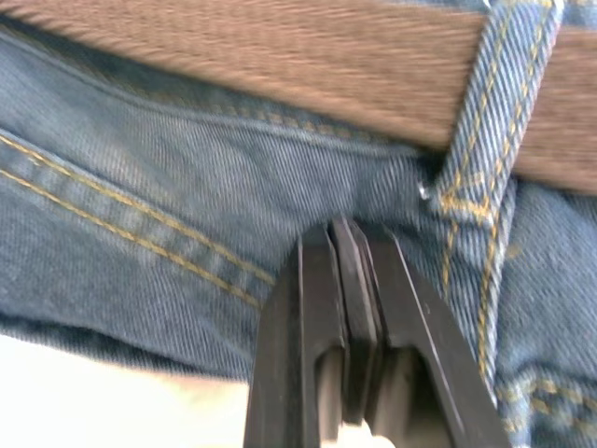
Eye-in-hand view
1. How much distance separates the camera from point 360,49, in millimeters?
The depth is 84 mm.
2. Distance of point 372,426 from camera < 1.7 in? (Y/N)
N
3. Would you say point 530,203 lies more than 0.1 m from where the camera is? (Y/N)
N
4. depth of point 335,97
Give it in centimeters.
That's 8.5 cm.
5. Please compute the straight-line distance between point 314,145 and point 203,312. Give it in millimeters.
Around 50 mm, point to point.
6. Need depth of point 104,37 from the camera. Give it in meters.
0.096 m or so.
